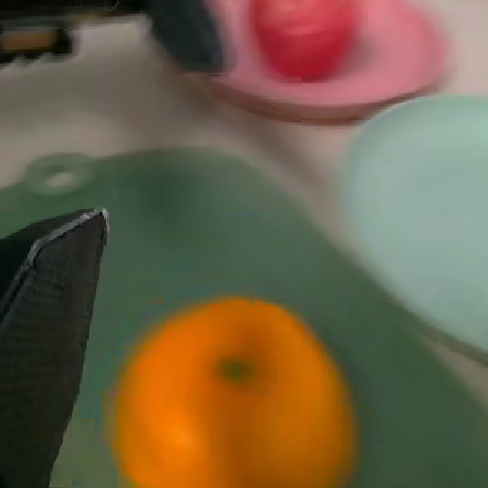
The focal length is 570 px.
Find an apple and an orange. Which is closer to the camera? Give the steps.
Apple: pixel (304, 17), depth ≈ 36.3 cm
Orange: pixel (233, 412), depth ≈ 16.0 cm
Compare the depths: 16.0 < 36.3
Closer to the camera: orange
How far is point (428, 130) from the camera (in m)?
0.35
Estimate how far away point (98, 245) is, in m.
0.10
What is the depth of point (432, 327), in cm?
24.5
